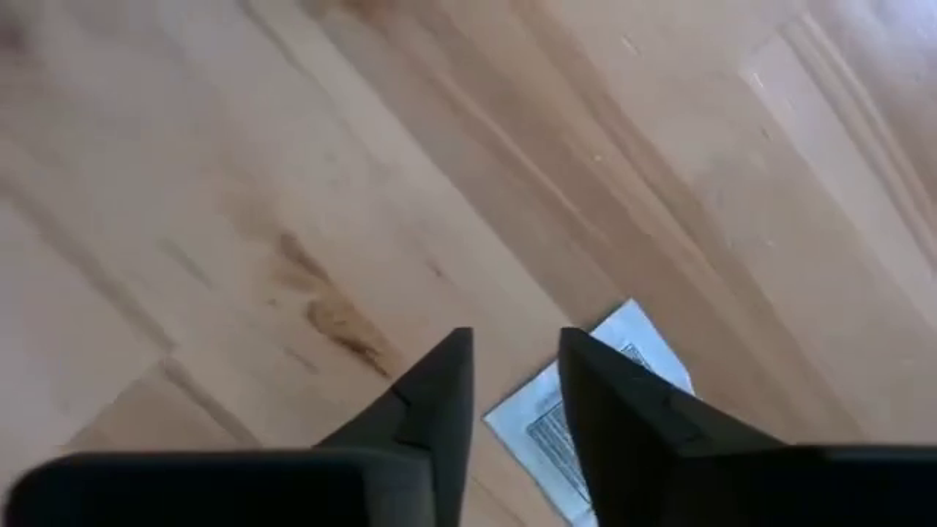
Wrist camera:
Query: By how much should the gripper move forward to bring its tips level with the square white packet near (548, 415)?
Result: 3.4 centimetres
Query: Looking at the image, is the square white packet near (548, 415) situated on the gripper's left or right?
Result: right
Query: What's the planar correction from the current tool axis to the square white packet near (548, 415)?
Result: 1.3 centimetres right, then 4.7 centimetres down
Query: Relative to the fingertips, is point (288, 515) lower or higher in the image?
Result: lower
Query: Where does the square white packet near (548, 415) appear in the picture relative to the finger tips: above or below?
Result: below
